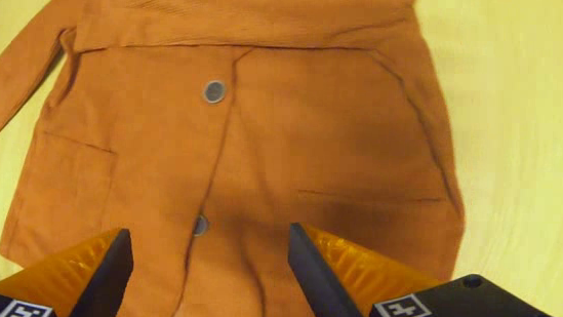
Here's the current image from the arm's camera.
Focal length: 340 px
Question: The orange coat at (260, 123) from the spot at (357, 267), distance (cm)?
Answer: 17.8 cm

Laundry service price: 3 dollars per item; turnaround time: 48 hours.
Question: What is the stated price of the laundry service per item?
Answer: The stated price is 3 dollars per item.

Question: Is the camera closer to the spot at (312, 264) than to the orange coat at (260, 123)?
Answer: yes

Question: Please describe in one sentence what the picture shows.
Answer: The picture shows an orange-brown buttoned garment lying on a pale yellow surface, with the two fingers of a gripper visible at the bottom of the view.

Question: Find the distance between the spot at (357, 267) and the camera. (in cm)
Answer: 12.0 cm

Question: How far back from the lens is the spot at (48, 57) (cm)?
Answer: 31.7 cm

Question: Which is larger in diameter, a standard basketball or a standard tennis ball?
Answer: A standard basketball is larger in diameter than a standard tennis ball.

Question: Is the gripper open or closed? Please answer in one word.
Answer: Open

